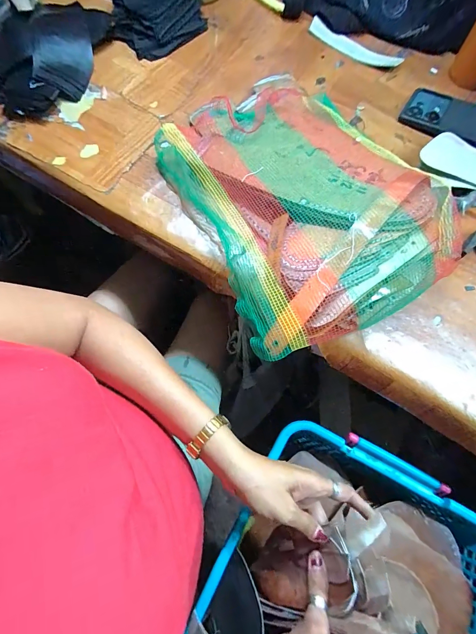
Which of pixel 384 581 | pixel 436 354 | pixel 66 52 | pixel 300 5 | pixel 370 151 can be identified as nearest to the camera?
pixel 384 581

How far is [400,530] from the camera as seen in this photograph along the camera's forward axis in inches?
16.62

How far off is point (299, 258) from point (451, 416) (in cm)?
24.4

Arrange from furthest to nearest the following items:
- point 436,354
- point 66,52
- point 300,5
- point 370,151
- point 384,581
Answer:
point 300,5
point 66,52
point 370,151
point 436,354
point 384,581

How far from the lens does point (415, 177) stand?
1.163 ft

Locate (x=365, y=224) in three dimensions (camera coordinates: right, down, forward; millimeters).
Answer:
(141, -102, 345)

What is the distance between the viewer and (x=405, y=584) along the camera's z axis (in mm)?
393

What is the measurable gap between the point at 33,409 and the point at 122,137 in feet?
1.363

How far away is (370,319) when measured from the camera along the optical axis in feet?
1.139

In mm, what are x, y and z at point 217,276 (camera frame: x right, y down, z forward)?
(-26, -52, 399)

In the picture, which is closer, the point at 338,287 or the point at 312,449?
the point at 338,287

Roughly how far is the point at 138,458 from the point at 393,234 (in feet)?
1.128

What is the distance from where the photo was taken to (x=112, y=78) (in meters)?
0.488

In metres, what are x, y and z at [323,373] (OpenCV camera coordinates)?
(0.222, 0.146, 0.806)

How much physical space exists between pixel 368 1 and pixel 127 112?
0.456 meters

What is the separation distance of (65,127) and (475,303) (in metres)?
0.617

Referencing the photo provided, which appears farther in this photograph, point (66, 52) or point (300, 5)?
point (300, 5)

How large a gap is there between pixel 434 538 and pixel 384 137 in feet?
1.894

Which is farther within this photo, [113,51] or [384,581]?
[113,51]

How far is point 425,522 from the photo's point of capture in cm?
43.2

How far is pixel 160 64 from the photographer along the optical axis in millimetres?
508

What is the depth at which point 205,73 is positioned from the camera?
0.513 meters

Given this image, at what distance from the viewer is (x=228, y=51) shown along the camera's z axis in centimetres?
53.1
